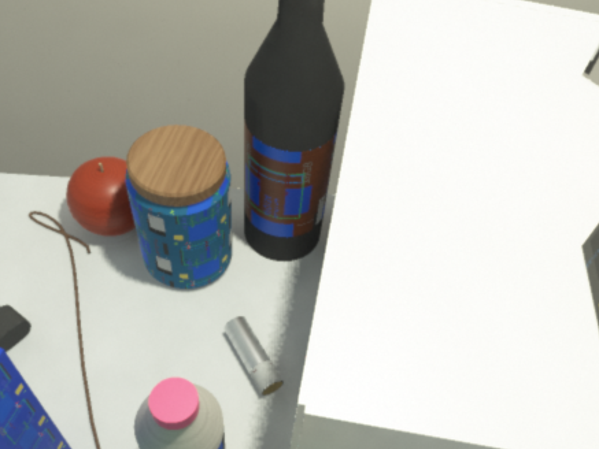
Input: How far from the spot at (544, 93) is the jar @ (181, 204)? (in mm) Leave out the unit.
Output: 270
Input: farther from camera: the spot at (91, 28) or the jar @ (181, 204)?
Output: spot at (91, 28)
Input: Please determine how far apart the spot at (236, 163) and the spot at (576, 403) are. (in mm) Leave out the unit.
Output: 855
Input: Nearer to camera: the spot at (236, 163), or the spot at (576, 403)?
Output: spot at (576, 403)
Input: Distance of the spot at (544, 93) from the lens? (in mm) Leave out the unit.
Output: 408
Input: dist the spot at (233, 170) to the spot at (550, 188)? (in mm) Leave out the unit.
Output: 783
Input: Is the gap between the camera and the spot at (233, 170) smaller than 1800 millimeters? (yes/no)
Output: yes
